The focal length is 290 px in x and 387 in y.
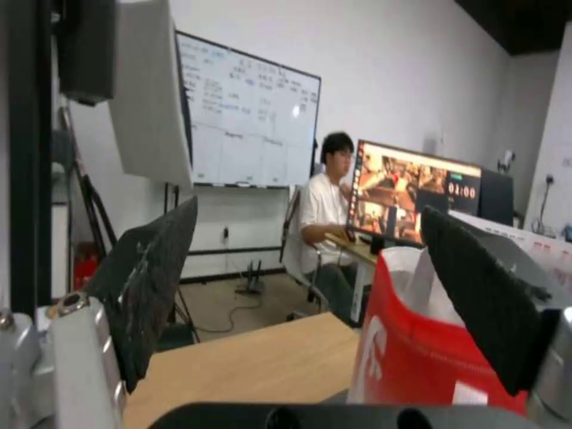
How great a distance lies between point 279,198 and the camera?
3.533m

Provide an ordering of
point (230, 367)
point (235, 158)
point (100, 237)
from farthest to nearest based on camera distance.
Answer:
point (235, 158) > point (100, 237) > point (230, 367)

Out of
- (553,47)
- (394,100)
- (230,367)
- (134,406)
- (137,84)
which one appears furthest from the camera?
(553,47)

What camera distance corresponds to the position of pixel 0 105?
1.783ft

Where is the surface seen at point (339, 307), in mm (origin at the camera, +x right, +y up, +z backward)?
(373, -476, -2022)

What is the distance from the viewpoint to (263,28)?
2.973 meters

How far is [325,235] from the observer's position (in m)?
1.929

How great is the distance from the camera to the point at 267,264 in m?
3.530

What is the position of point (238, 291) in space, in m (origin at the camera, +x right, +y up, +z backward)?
(-0.519, -0.615, -3.180)

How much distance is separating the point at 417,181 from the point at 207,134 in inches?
77.51

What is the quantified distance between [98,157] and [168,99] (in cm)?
143.0

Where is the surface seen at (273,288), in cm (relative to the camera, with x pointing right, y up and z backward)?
(-14.1, -63.3, -338.7)

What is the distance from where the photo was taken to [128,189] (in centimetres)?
260.3

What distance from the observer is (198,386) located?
585mm

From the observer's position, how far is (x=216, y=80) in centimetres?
273.8

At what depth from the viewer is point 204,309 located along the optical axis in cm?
273.9

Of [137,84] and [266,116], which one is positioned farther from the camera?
[266,116]

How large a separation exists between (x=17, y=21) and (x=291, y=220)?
1912 millimetres

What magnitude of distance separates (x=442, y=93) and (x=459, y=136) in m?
0.872

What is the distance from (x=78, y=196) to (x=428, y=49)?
15.551 ft

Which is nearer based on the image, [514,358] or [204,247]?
[514,358]

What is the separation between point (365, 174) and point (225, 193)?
1.892 metres

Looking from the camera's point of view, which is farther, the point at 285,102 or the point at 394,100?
the point at 394,100
